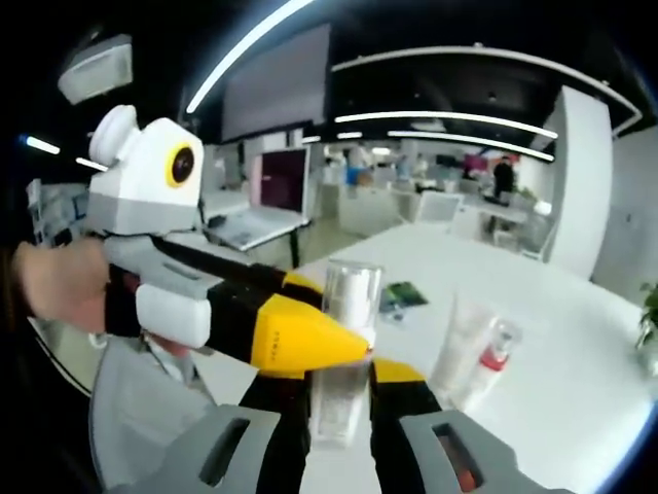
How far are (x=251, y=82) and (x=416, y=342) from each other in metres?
0.97

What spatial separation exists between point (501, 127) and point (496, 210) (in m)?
2.89

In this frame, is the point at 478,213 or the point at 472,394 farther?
the point at 478,213

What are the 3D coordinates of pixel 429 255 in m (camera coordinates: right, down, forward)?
(0.334, -0.007, 0.794)

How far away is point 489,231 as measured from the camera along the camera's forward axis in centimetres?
209.1

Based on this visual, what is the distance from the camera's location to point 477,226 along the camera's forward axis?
208.7 cm

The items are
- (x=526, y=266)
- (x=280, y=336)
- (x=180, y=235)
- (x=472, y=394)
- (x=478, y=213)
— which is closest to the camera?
(x=280, y=336)

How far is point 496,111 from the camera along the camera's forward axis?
2.67 metres

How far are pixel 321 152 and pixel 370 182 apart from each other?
2.39 m

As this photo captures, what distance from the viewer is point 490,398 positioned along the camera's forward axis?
24.6cm

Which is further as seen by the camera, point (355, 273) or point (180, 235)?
point (180, 235)

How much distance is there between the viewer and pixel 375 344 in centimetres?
39.7

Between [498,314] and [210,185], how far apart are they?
17.313ft

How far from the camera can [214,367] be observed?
1.026 ft

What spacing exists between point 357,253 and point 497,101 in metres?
4.09

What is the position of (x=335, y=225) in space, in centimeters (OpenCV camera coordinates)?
(-11.3, -53.4, 365.4)

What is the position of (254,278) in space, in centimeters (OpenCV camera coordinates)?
(-5.5, 1.3, 12.8)

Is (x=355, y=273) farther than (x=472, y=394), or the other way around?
(x=472, y=394)

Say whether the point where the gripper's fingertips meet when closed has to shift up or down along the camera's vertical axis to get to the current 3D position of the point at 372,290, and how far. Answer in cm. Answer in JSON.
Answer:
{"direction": "up", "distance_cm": 4.1}

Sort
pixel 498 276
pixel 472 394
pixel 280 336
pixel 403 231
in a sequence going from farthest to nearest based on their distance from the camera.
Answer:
1. pixel 403 231
2. pixel 498 276
3. pixel 472 394
4. pixel 280 336

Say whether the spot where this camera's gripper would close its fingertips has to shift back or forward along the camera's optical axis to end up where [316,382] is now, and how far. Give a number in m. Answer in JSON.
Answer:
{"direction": "back", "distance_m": 0.036}

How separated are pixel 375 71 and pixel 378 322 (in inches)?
149.78

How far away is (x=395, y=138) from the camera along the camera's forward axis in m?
4.43

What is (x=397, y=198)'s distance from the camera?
2.62 m

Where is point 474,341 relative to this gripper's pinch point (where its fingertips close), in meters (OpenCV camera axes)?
(0.149, 0.046, 0.088)

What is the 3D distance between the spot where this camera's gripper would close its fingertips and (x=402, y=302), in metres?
0.42

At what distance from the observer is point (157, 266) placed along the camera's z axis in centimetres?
6.9
